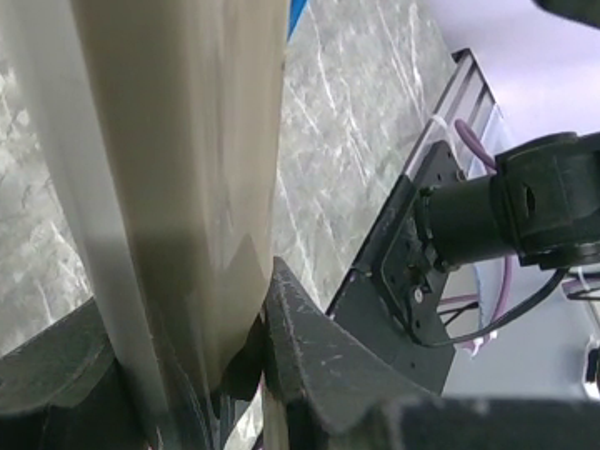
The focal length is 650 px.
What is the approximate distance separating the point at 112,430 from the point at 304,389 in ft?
0.09

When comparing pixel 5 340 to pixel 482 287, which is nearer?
pixel 5 340

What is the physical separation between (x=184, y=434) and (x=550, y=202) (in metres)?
0.38

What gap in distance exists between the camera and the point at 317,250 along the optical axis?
0.41 m

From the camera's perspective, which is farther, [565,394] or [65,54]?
[565,394]

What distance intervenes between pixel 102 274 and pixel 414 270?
1.412ft

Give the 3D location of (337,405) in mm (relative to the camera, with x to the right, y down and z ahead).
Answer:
(4, 19, 71)

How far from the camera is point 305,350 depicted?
9.3 centimetres

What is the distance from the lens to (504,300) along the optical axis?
621mm

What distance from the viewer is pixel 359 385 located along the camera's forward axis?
0.08 metres

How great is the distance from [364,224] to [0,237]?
10.77 inches

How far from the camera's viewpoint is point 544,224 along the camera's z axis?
17.27 inches

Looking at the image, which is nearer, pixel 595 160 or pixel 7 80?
pixel 7 80

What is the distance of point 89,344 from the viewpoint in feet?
0.30

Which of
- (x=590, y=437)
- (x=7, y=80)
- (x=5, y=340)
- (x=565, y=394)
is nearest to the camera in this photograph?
(x=590, y=437)

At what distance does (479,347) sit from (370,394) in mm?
507

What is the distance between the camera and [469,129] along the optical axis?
0.63m

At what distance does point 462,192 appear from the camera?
498mm

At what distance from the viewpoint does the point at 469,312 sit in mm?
565

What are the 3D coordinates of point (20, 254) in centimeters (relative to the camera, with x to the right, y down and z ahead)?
(-10.8, 1.1, 24.4)

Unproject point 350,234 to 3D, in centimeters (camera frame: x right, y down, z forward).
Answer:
(3.3, 0.6, 44.5)

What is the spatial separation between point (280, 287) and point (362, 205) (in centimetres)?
34.9

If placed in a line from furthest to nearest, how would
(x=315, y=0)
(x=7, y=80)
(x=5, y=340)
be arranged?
(x=315, y=0) → (x=7, y=80) → (x=5, y=340)
